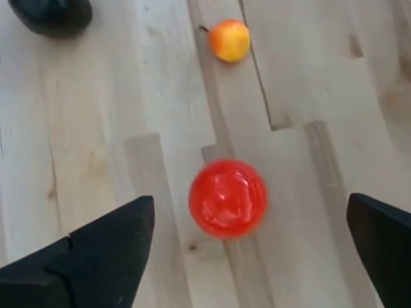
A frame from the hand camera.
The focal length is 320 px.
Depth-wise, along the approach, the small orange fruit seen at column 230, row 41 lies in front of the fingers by 0.156 m.
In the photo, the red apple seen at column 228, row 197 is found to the left of the gripper.
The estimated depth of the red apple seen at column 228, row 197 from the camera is 0.206 m.
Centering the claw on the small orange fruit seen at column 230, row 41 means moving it 0.010 m left and 0.055 m up.
